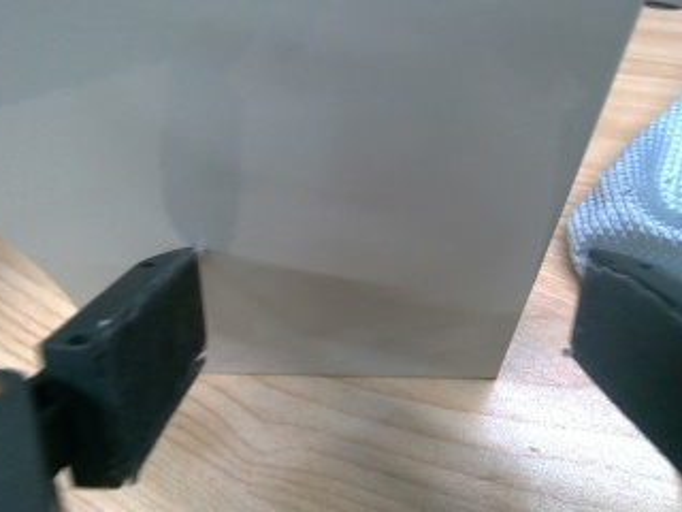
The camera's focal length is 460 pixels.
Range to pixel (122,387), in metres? roughly 0.067 metres
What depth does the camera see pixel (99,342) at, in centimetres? roughly 6.4 centimetres
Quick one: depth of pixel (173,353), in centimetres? roughly 8.2 centimetres
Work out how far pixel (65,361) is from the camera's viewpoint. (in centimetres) roughly 6.3 centimetres
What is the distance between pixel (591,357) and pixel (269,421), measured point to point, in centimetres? roughly 9.2 centimetres
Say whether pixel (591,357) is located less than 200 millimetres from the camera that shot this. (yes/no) yes
